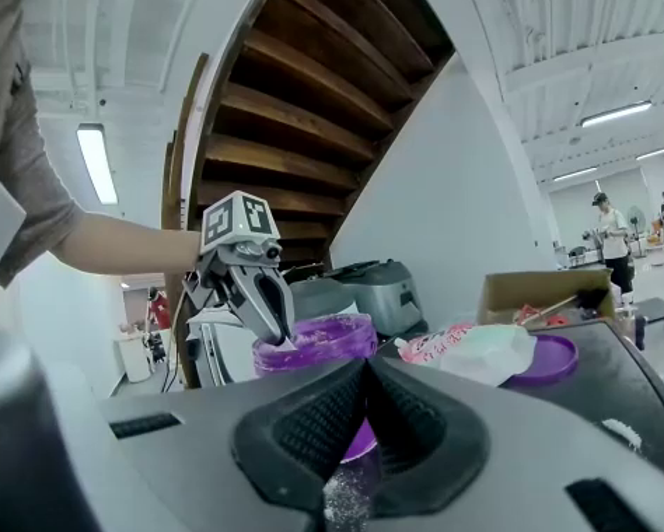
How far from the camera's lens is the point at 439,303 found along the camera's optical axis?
1343 mm

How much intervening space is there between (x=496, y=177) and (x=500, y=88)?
1.04 metres

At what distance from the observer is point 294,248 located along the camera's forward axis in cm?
204.9

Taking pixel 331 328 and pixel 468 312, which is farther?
pixel 468 312

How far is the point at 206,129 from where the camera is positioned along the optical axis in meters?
0.85

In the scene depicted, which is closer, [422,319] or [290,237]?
[422,319]

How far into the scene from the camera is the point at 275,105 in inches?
38.35

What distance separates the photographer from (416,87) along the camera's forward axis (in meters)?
1.19

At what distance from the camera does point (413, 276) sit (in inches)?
57.61

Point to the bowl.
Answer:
[317, 345]

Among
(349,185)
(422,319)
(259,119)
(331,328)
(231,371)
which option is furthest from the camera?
(349,185)

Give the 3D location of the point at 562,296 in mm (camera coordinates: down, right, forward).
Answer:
(140, 917, 547)

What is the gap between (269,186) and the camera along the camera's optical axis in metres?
1.42

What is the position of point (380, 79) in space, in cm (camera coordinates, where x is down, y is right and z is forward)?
(-119.6, 25.9, 104.5)

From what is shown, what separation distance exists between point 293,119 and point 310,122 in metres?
0.12

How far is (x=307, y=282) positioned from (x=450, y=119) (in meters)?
1.44

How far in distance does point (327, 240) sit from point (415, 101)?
143.3cm

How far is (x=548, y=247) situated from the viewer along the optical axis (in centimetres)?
113.8
